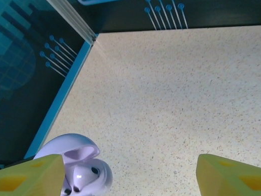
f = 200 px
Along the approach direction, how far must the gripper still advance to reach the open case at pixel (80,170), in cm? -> Approximately 2.0 centimeters
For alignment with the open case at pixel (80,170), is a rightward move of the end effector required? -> No
